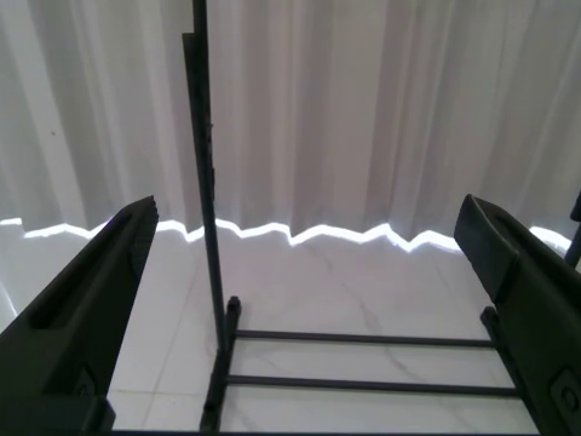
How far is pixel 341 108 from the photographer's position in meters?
1.198

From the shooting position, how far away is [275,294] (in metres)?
1.165

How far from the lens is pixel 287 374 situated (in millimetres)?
944

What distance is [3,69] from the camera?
1.095 metres

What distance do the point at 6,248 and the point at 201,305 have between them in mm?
716

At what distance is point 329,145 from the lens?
126.5 cm

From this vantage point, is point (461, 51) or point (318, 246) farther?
point (318, 246)

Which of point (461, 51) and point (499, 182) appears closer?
point (461, 51)

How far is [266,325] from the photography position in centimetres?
107.0

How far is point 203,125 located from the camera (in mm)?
653

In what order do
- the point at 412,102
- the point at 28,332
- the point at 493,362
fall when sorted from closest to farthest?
the point at 28,332 → the point at 493,362 → the point at 412,102

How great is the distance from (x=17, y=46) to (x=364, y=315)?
4.008 ft

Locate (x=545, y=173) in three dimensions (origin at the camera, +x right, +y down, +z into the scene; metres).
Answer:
(0.826, -0.143, 1.310)

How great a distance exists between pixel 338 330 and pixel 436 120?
68.9cm

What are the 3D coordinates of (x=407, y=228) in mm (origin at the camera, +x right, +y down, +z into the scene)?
(399, 36, 1378)

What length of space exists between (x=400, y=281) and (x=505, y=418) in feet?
1.481

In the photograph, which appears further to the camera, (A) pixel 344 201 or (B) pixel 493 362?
(A) pixel 344 201

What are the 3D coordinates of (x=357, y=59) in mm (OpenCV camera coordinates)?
(188, -447, 1125)

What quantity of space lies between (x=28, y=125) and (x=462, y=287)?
142.9 centimetres

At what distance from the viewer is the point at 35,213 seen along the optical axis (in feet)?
4.399

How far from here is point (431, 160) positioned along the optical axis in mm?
1278

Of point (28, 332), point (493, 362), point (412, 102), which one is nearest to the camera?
point (28, 332)

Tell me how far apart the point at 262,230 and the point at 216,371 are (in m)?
0.597
